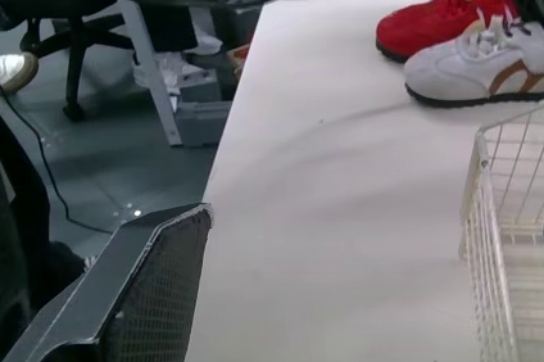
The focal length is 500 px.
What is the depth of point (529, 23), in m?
0.421
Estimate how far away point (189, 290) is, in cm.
8.7
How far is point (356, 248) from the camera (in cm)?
32.5
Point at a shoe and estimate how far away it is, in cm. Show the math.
Location: (504, 63)
Edges: (496, 22), (504, 99)
Apparent size = √((504 - 496)² + (99 - 22)²) = 77 px
Physical size ≈ 6.6 cm
Depth = focal length × physical size / apparent size = 500 × 6.6 / 77 = 42.9 cm
